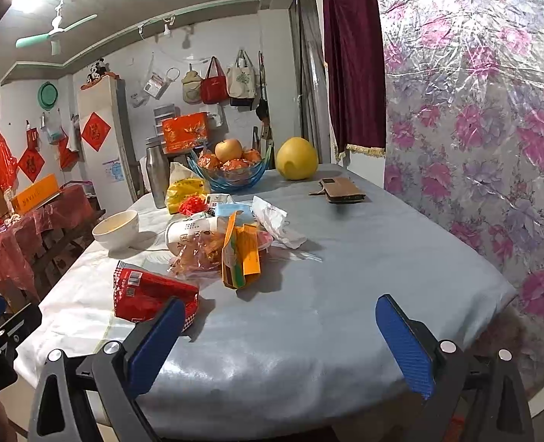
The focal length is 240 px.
The camera is separated from pixel (338,273) by 297 mm.
The Euclidean distance from pixel (227,347) to pixel (338,273) measures 169 mm.
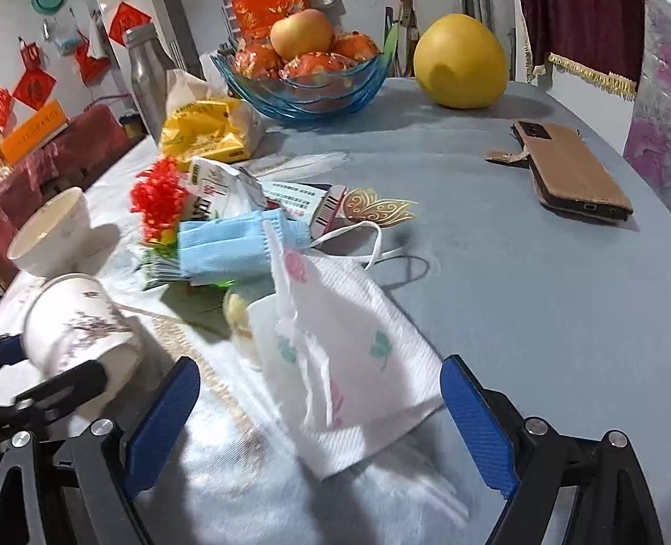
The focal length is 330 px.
The camera is separated from pixel (127,60) by 1719 mm.
The Euclidean distance from pixel (543,388) to pixel (428,265) measures 101 mm.
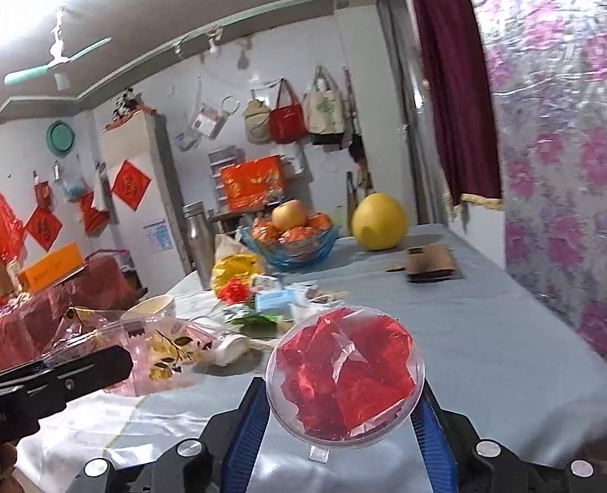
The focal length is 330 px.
The camera is separated from pixel (600,185) by 354 mm.
The Euclidean distance from pixel (340,82) to pixel (384,104) measures 412 mm.
